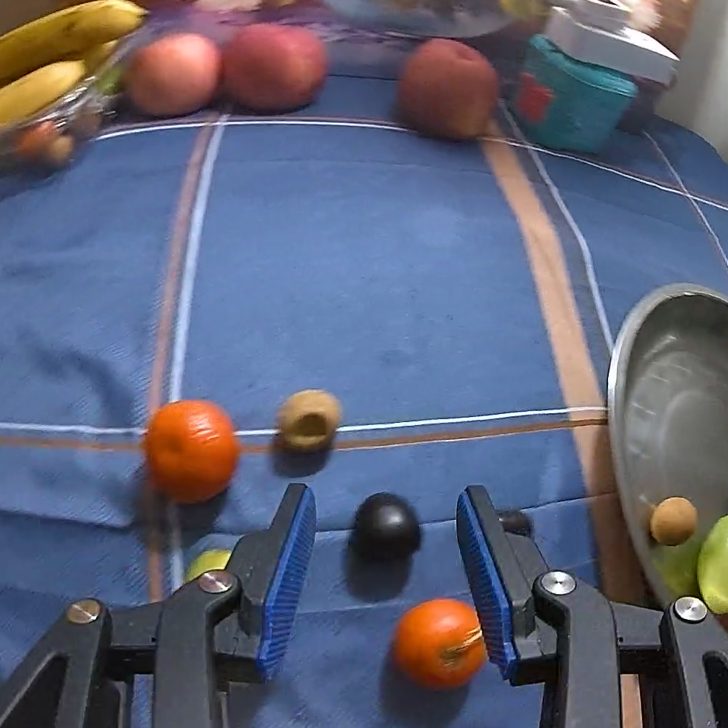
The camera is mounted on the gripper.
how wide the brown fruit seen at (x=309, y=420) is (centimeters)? Approximately 2.6 centimeters.
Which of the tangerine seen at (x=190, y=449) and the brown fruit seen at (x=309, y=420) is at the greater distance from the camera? That would be the brown fruit.
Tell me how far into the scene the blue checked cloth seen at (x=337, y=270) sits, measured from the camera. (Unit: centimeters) About 22.9 centimeters from the camera.
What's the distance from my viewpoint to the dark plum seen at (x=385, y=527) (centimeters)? 16.3 centimeters, roughly.
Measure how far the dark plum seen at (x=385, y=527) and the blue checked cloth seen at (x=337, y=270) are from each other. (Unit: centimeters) They're about 13.1 centimeters apart.
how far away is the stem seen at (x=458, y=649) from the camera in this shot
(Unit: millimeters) Maybe 136 millimeters.
